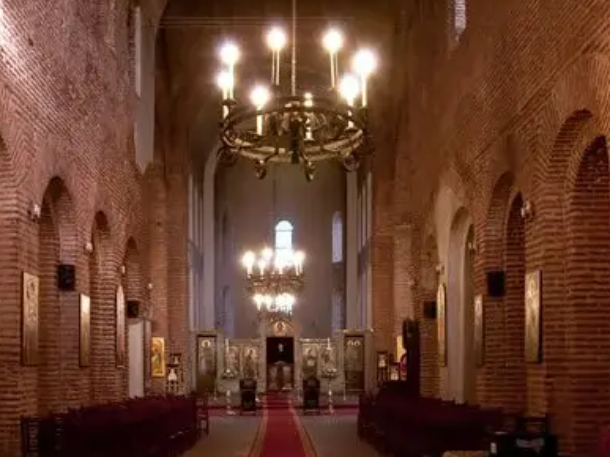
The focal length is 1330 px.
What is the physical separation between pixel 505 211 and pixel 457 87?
3446 millimetres

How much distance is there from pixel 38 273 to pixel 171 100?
60.6ft

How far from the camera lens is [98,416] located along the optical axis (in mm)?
13200

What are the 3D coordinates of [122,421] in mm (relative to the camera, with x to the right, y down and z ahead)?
(-1767, 1865, 12878)

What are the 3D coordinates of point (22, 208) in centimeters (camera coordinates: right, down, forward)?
(-309, -22, 1450)

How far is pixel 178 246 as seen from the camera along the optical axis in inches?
1417

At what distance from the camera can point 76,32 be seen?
59.4 ft

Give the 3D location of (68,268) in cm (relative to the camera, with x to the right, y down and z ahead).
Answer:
(-317, 54, 1782)

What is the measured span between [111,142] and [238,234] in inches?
1261

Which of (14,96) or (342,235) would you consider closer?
(14,96)

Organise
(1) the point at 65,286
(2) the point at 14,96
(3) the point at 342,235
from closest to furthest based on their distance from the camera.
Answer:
(2) the point at 14,96
(1) the point at 65,286
(3) the point at 342,235

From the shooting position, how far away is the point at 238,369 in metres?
41.1

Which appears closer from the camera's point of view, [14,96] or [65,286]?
[14,96]

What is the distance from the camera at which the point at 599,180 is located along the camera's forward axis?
46.3ft

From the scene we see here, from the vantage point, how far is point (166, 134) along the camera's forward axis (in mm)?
35208

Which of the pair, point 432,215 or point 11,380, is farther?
point 432,215

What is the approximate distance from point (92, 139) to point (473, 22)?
586 centimetres

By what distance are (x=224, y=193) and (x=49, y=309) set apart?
116ft

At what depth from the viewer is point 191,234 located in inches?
1544

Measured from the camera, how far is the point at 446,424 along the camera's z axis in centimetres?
1331

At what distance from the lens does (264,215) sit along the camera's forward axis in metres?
53.9

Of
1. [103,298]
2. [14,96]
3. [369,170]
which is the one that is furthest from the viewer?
[369,170]

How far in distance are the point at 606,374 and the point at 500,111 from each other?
4626 millimetres
